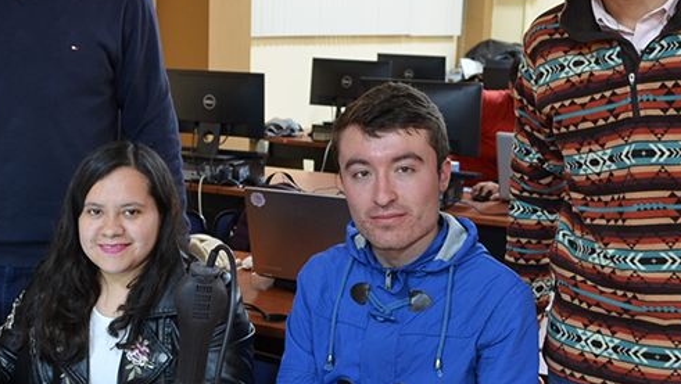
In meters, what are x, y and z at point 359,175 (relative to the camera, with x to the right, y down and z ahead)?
(0.03, -0.03, 1.53)

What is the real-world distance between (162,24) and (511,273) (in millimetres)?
3839

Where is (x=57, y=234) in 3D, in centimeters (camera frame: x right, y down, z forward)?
(-56, 9, 168)

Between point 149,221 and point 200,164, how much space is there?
2050mm

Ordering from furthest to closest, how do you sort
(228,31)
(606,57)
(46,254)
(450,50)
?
(450,50) > (228,31) > (46,254) > (606,57)

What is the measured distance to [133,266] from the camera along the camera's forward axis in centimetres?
169

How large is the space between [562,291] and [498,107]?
111 inches

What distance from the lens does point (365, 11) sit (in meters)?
7.32

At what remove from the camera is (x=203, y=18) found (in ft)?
15.8

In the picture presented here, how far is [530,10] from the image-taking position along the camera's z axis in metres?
9.55

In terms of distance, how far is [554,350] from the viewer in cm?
151

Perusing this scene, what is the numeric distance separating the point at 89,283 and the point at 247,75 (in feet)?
6.98

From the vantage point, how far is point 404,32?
814 cm

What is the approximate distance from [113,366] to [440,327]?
633 millimetres

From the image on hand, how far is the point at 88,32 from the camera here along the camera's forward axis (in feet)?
5.76

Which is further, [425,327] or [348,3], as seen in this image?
[348,3]

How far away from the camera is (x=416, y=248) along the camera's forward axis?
154 cm

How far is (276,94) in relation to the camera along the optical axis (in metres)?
6.25

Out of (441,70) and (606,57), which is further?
(441,70)

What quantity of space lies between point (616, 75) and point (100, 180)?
0.96 meters

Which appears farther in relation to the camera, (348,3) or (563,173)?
(348,3)

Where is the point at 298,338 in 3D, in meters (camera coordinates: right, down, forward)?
(-0.08, 0.27, 1.58)

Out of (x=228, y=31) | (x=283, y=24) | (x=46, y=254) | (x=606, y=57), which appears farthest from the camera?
(x=283, y=24)
